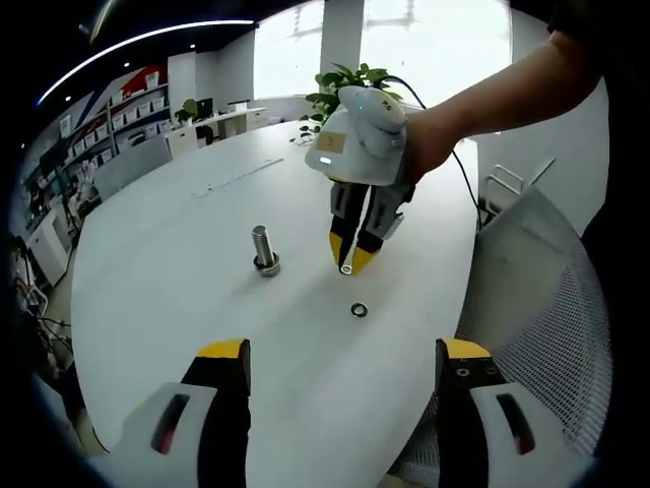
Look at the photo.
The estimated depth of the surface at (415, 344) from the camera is 20.5 centimeters.
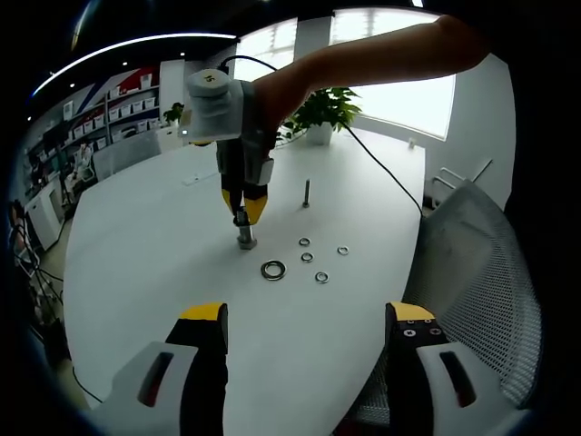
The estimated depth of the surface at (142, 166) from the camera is 64.7 centimeters.
